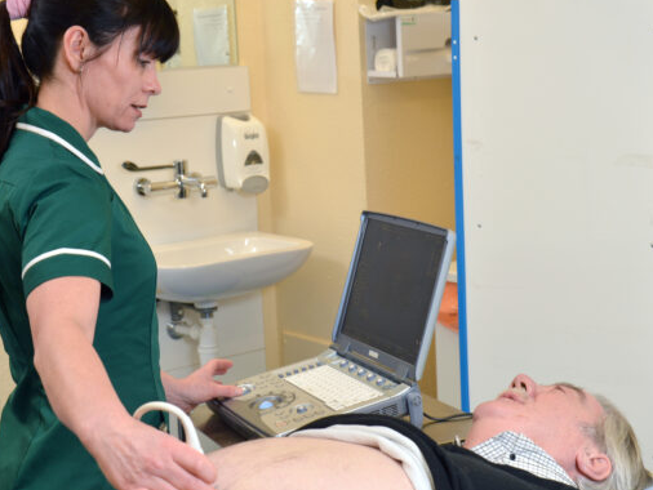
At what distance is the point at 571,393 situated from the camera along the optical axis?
1.63 m

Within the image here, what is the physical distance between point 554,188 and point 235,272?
42.7 inches

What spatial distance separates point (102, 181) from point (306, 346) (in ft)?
7.33

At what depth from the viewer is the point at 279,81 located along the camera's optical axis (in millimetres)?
3501

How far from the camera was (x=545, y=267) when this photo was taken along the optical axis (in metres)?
2.42

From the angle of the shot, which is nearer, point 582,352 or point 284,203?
point 582,352

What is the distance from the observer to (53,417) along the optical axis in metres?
1.41

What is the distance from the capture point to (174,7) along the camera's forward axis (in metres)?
3.27

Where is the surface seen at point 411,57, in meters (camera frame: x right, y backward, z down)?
(0.26, -3.04, -0.58)

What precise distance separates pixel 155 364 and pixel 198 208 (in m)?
1.88

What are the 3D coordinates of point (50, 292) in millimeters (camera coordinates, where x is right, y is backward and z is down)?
(-334, -1182, 57)

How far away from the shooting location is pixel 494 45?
2438mm

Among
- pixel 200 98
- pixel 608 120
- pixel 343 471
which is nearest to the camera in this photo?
pixel 343 471

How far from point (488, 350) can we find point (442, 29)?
1079 mm

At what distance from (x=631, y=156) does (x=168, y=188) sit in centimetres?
162

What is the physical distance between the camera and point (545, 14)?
232 centimetres

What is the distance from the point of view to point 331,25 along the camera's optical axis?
3.22 m

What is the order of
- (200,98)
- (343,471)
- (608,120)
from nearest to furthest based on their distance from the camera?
1. (343,471)
2. (608,120)
3. (200,98)

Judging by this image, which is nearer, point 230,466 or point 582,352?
point 230,466

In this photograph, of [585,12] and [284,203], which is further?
[284,203]

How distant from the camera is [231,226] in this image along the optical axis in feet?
11.4

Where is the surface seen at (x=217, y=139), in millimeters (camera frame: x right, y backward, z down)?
(-376, -3372, -362)

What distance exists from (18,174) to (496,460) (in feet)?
2.64
